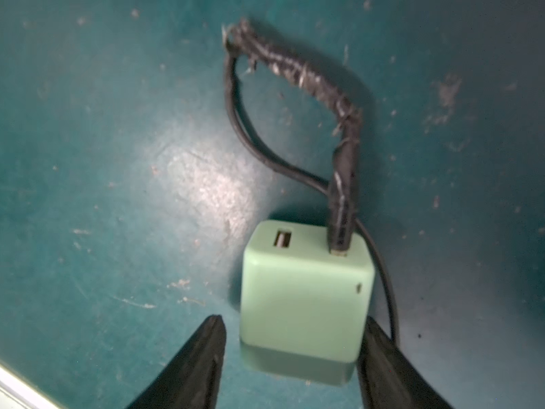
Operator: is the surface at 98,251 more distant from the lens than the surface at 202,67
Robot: Yep
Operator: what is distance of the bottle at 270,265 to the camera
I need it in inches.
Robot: Not in this picture
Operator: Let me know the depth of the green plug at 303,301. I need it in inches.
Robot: 2.8 in
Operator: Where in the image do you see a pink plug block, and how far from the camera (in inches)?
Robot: Can't see any pink plug block
